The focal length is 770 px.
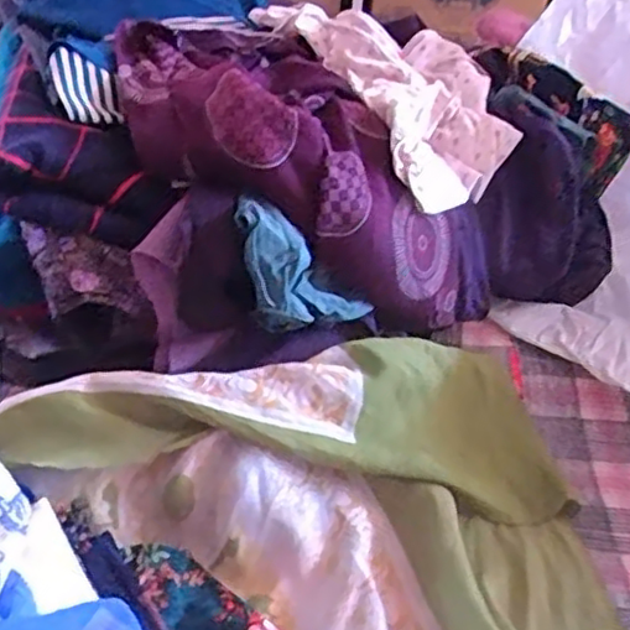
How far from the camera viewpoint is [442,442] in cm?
56.7

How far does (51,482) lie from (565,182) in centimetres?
48.1

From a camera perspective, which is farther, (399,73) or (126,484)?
(399,73)

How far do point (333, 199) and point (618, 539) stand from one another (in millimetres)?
301

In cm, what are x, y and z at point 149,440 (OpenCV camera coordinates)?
(-11.2, 8.4, 52.1)

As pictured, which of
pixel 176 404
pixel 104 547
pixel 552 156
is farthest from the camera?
pixel 552 156

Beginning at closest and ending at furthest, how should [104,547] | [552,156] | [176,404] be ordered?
[104,547], [176,404], [552,156]

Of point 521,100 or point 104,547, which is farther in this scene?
point 521,100

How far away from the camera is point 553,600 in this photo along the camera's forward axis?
493mm

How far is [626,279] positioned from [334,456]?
0.33 m

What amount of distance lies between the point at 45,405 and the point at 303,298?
193 mm

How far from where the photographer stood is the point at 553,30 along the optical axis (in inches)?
29.97

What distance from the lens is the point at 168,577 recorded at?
48.7 centimetres

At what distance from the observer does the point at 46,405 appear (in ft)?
1.72

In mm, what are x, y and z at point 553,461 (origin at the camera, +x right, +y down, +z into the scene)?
(175, 107, 580)

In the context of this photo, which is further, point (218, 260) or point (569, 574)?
point (218, 260)

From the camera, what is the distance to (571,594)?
49.7cm

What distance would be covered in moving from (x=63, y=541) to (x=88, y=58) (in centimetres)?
38.9

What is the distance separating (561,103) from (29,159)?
45.9cm

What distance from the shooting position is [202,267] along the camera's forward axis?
0.56 meters

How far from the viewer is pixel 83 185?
0.58 meters

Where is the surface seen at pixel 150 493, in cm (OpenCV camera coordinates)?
(-11.1, 11.9, 52.3)

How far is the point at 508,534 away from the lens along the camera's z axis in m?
0.53
